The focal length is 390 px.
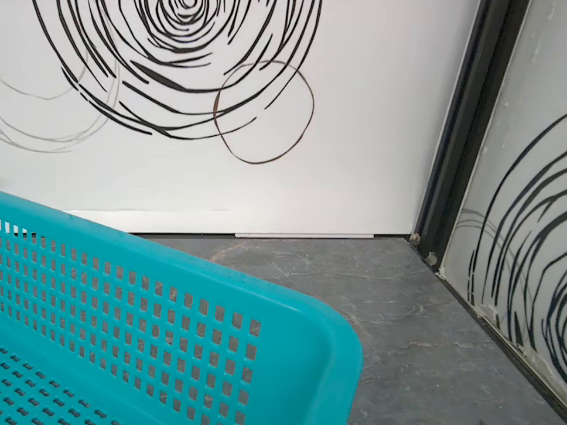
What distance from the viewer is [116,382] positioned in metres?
0.25

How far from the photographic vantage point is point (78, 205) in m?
0.48

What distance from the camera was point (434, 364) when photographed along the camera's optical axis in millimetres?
330

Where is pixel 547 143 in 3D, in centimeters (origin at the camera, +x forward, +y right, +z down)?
(41.8, 22.7, -5.5)

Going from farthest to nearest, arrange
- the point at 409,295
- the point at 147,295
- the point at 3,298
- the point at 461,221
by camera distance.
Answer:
the point at 461,221 > the point at 409,295 > the point at 3,298 > the point at 147,295

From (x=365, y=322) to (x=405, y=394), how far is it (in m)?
0.07

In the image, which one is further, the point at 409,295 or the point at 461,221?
the point at 461,221

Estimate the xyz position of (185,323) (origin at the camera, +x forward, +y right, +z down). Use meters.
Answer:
(0.243, -0.064, 0.067)

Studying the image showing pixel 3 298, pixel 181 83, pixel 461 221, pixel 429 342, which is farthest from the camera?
pixel 461 221

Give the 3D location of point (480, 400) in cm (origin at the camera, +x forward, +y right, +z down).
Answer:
(30.7, 13.4, 12.5)

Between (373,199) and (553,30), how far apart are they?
0.733 feet

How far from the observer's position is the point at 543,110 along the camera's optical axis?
426mm

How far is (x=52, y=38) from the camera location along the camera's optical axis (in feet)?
1.38

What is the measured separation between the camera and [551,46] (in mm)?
424

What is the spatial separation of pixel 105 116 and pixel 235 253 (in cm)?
22.8

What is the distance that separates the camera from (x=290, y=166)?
52.8 cm

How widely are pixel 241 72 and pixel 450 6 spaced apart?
23.6cm

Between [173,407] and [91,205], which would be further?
[91,205]

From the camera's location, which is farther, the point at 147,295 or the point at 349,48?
the point at 349,48

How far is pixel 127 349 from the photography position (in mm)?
241

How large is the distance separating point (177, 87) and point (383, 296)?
319 mm

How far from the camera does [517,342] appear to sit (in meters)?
0.43

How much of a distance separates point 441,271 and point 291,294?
15.52 inches
